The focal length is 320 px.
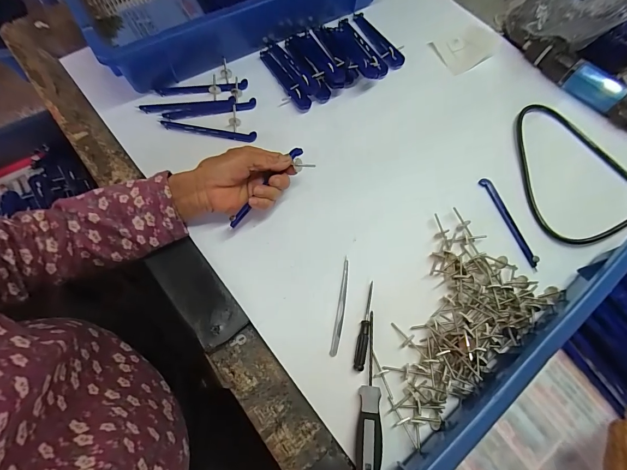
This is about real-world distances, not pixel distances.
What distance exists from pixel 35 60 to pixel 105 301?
0.378 meters

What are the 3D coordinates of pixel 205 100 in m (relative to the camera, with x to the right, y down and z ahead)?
(-0.151, -0.189, 0.444)

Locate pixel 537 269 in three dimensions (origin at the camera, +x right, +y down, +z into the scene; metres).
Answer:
(0.263, 0.040, 0.372)

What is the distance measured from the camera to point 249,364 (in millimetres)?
322

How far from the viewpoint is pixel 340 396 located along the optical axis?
31.3 cm

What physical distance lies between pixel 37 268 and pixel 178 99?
0.884 feet

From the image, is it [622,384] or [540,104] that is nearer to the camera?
[622,384]

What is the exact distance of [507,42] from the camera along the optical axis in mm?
488

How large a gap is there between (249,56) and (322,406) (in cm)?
48.4

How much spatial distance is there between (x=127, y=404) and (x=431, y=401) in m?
0.283

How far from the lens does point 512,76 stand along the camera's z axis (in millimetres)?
473

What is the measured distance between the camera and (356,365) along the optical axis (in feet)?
1.048

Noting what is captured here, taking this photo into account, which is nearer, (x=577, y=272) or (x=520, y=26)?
(x=577, y=272)

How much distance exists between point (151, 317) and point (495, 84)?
573 millimetres

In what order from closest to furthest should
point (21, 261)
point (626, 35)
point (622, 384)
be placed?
point (21, 261)
point (622, 384)
point (626, 35)

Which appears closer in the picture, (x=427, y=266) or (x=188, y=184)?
(x=188, y=184)

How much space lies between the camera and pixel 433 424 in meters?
0.310

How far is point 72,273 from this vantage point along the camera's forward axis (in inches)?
12.46

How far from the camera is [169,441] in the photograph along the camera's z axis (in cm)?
28.0

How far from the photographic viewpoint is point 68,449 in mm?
218

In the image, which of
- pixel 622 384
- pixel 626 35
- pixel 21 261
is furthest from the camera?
pixel 626 35

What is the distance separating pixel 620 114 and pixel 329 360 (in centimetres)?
52.5

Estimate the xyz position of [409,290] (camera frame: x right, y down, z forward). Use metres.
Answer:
(0.108, 0.063, 0.357)
